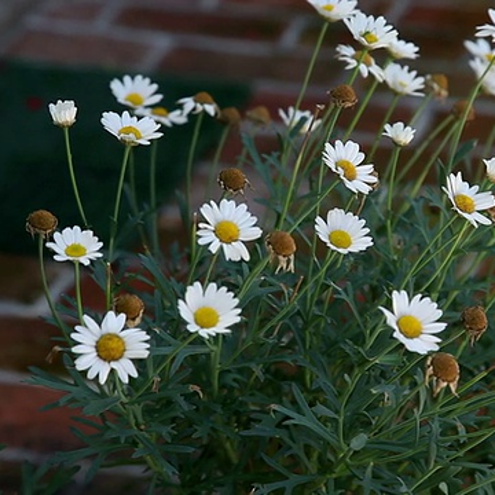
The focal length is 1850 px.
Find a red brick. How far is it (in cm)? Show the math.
Location: (202, 24)
Edges: (117, 17), (282, 29)
Span in the image = sqrt((282 - 117)^2 + (29 - 17)^2) = 165 px
Physical span: about 18.9 cm
Distance from the camera = focal length * physical span / span in the image = 1850 * 18.9 / 165 = 211.9 cm
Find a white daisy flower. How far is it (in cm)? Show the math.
Location: (109, 347)
Edges: (74, 345), (147, 351)
Span in the image = sqrt((147 - 74)^2 + (351 - 345)^2) = 73 px
Physical span: about 3.9 cm
Distance from the camera = focal length * physical span / span in the image = 1850 * 3.9 / 73 = 98.8 cm
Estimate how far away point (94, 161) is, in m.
1.759
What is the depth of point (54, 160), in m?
1.762
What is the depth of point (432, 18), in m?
2.163
